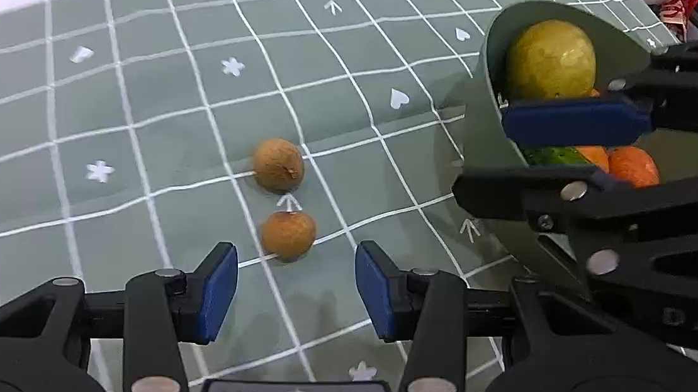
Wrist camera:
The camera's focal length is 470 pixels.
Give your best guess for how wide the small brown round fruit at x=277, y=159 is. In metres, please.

Approx. 0.027m

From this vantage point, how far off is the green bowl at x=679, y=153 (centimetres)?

Approx. 25.0cm

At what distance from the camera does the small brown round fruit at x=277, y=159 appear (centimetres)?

Approx. 24.5cm

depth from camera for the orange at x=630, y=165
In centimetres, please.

Approx. 25.7cm

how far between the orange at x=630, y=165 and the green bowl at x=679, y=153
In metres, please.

Approx. 0.047m

